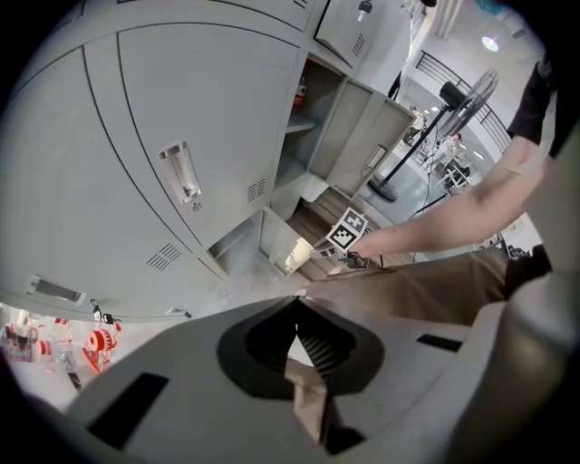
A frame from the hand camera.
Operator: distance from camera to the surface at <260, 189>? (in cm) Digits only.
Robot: 40.3
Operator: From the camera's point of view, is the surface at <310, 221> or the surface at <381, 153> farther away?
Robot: surface at <310, 221>
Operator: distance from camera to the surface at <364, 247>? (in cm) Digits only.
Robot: 33.2
